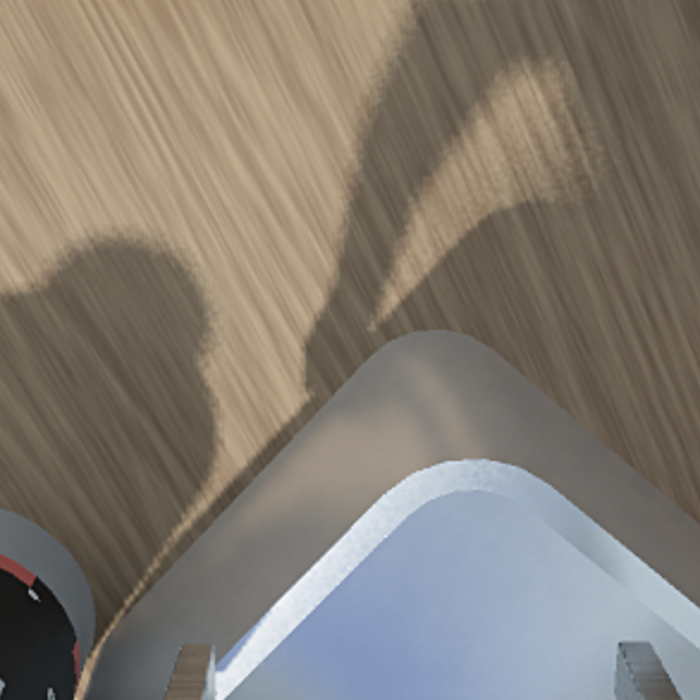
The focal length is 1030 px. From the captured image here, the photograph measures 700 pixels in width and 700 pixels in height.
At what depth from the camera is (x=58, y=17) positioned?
0.189 metres

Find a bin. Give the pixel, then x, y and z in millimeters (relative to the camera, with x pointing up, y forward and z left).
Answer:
(483,691), at (-77, 242, -30)

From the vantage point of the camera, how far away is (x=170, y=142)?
0.650ft

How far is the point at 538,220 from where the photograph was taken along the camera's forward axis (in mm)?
205

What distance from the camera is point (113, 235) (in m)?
0.205

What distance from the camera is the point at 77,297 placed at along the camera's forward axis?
209 mm

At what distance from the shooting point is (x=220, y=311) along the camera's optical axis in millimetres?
211

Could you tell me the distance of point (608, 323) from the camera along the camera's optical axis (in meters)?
0.213

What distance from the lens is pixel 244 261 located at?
20.7 cm
